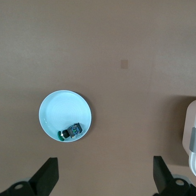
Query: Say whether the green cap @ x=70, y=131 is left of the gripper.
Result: yes
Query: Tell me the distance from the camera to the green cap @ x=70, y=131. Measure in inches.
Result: About 21.8 inches.
